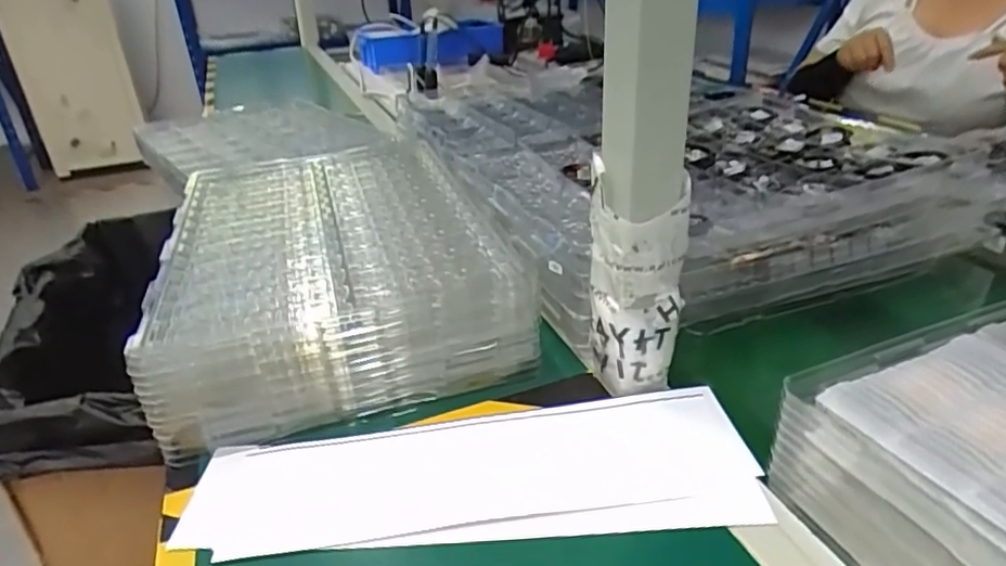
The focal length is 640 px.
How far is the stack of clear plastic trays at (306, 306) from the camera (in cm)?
58.8
